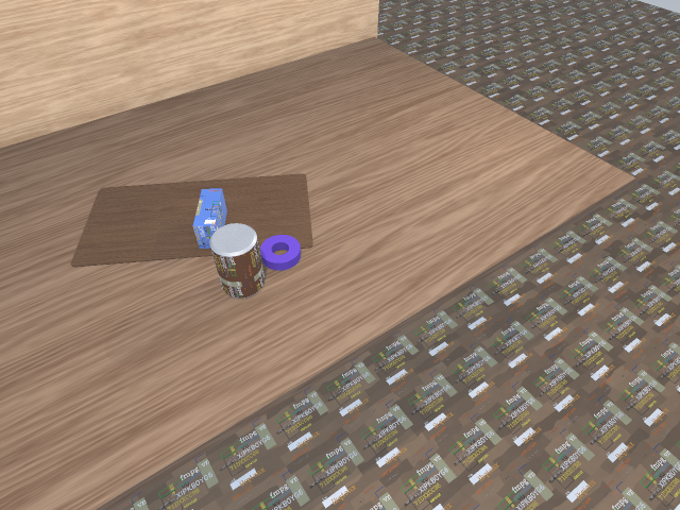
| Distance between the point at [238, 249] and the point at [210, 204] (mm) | 191 |
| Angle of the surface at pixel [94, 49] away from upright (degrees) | 0 |
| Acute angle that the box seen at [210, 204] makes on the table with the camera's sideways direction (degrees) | 87 |
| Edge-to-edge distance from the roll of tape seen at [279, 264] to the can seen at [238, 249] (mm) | 14 |
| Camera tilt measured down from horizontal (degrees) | 46 |
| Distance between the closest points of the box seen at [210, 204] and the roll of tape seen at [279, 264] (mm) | 80 |
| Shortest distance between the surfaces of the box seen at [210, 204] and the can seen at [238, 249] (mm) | 61 |
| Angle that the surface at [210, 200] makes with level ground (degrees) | 0 |
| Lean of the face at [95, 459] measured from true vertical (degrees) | 90 |
